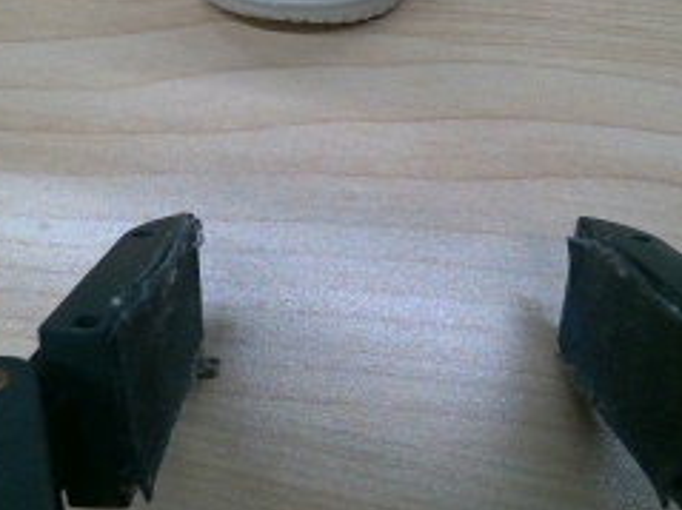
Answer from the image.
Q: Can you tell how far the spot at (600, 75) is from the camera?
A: ~13.6 centimeters
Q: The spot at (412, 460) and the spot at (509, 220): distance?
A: ~4.9 centimeters
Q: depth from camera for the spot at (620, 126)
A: ~13.0 centimeters
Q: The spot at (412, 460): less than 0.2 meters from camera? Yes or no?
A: yes
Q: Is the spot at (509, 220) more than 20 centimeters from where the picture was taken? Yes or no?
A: no
